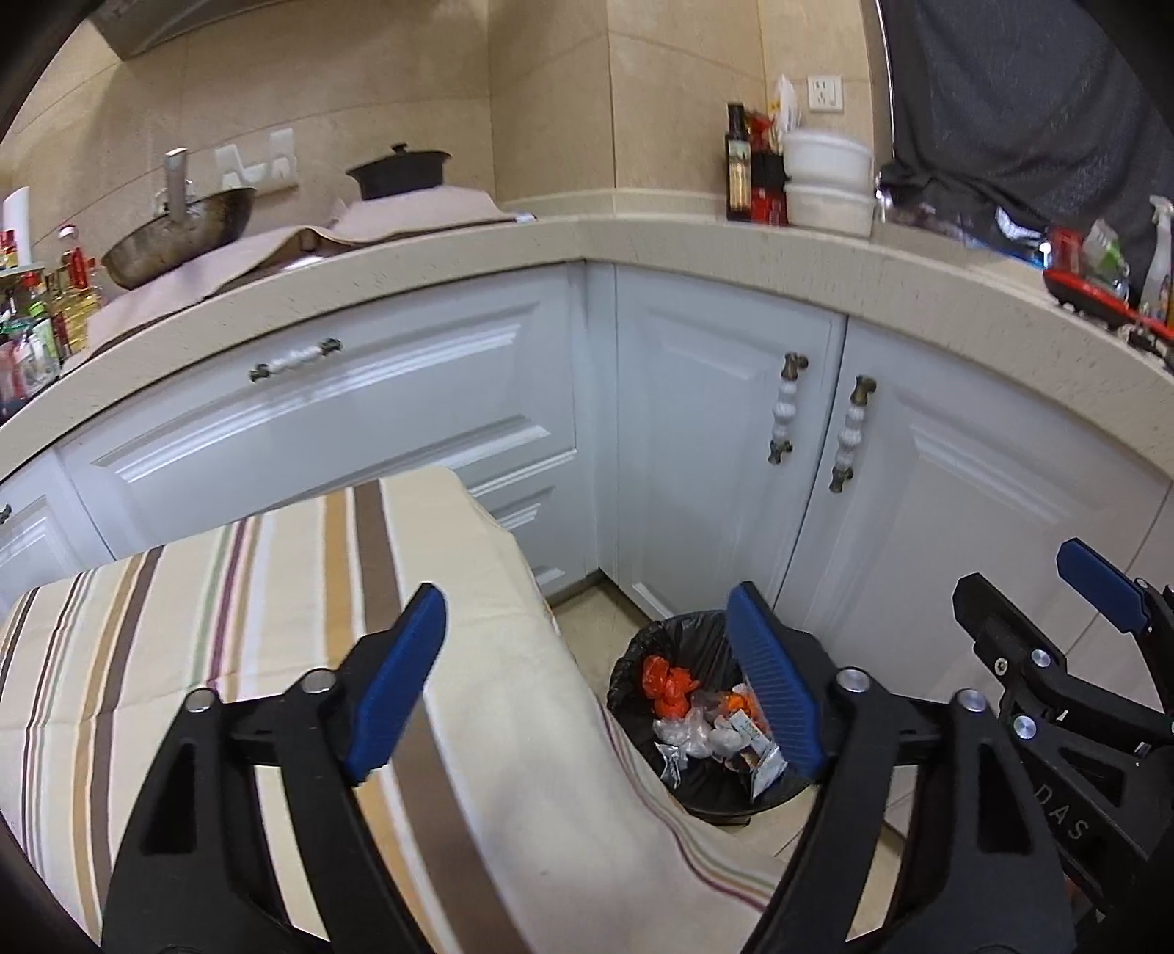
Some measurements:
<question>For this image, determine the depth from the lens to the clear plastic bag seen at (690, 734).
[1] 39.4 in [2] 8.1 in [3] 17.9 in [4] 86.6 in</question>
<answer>3</answer>
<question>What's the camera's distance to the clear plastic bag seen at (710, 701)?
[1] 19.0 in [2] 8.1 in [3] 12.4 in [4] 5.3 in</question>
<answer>1</answer>
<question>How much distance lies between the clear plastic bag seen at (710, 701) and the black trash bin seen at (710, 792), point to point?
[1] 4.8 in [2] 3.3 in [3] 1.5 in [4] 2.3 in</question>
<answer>1</answer>
